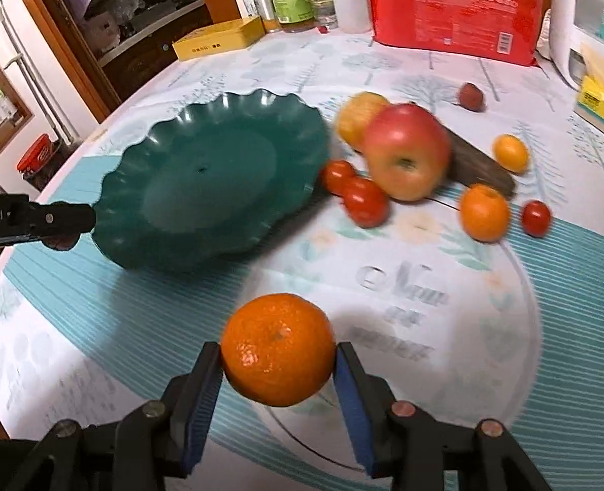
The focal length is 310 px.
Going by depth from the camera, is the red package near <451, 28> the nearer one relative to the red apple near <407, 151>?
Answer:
No
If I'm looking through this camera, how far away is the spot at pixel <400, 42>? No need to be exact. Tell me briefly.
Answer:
It's 16 in away.
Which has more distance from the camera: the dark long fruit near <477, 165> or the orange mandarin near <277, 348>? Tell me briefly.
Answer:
The dark long fruit.
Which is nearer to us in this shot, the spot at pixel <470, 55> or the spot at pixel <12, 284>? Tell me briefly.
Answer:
I'd say the spot at pixel <12, 284>.
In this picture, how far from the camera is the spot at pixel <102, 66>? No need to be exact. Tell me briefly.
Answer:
38 in, roughly.
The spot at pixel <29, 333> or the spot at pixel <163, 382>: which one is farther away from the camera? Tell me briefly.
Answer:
The spot at pixel <29, 333> is further away.
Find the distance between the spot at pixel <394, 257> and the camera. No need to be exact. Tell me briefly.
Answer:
The camera is 8 in from the spot at pixel <394, 257>.
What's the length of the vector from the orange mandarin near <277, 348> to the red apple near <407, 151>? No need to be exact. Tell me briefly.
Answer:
6 in
